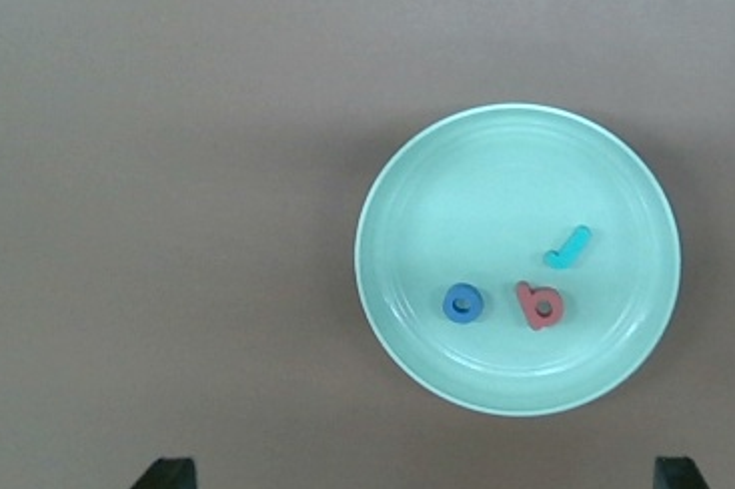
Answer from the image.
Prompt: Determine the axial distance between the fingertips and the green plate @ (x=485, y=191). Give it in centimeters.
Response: 32.7

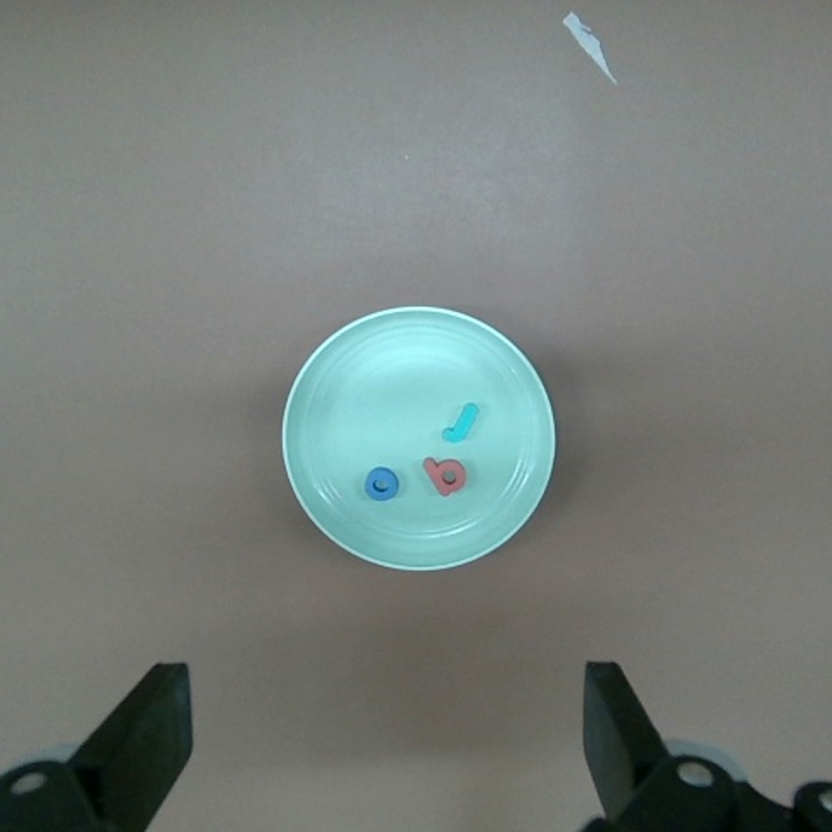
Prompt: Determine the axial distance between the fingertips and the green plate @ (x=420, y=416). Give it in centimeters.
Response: 34.6

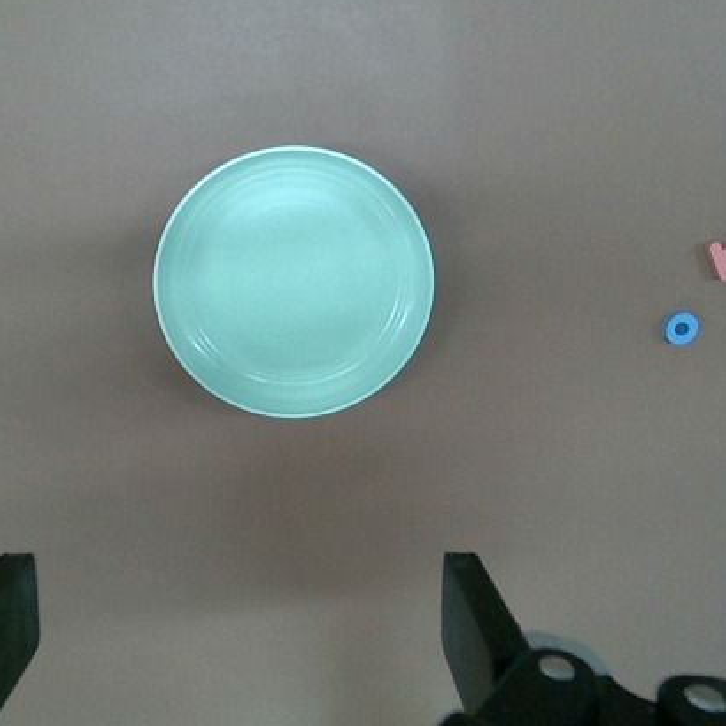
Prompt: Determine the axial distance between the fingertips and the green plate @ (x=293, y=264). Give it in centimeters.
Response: 34.5

